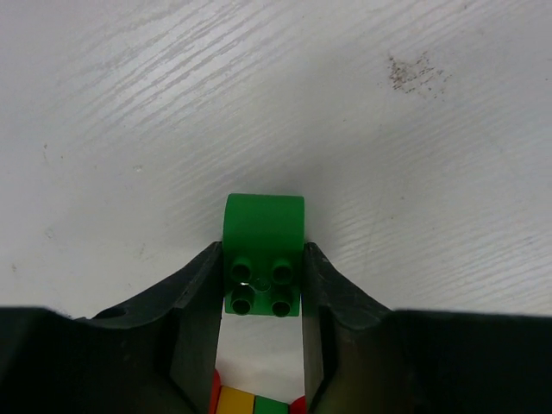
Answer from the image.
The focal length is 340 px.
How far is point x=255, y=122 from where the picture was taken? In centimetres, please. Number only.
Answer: 12.8
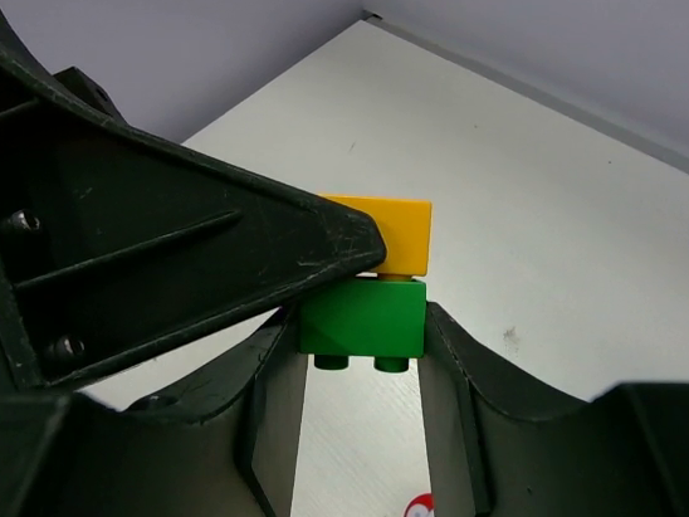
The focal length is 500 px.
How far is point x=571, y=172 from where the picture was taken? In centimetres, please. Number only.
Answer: 50.7
